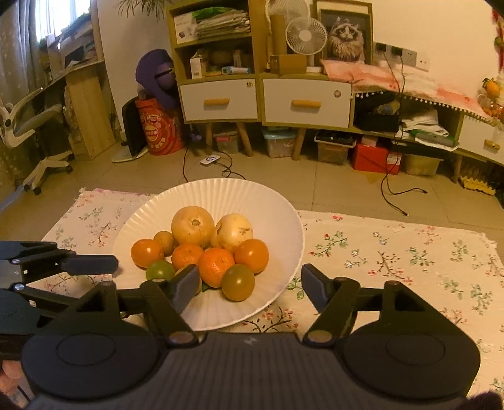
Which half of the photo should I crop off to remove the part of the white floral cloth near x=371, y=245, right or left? Right.
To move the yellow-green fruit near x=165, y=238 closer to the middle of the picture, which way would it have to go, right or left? Right.
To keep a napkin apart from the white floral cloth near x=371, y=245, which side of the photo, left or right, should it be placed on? Left.
